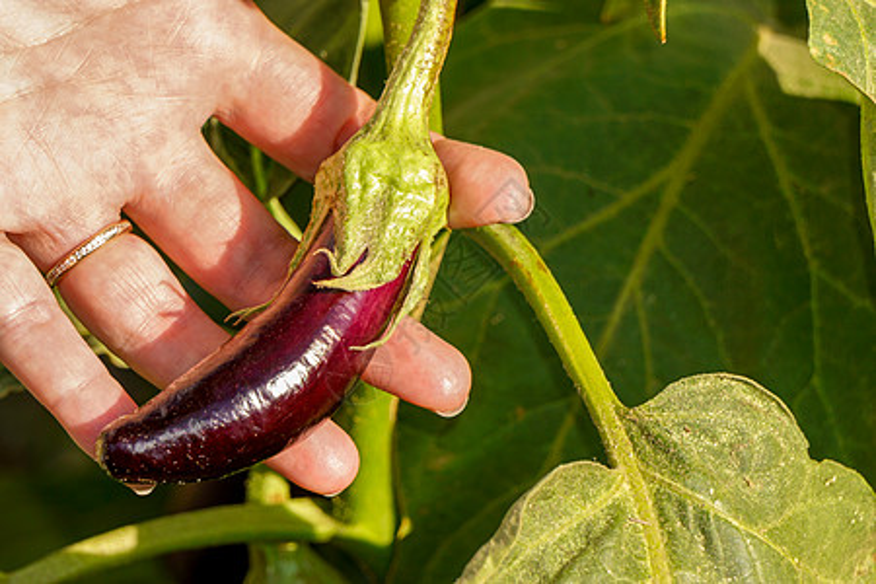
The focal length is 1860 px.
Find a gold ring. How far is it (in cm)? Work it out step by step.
Location: (84, 250)
Edge pixels: (45, 281), (125, 220)
Size in pixels = sqrt((125 - 45)**2 + (281 - 220)**2) = 101 px
Real size ~ 2.1 cm
Distance from the camera = focal length * real size / size in pixels = 1860 * 2.1 / 101 = 38.7 cm
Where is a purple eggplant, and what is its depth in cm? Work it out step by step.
Location: (257, 384)
Edge pixels: (125, 481), (405, 271)
Size in pixels = sqrt((405 - 125)**2 + (481 - 271)**2) = 350 px
Real size ~ 6.2 cm
Distance from the camera = focal length * real size / size in pixels = 1860 * 6.2 / 350 = 32.9 cm
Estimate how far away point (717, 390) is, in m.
0.35
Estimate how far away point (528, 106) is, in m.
0.45
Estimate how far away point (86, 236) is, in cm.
38.3
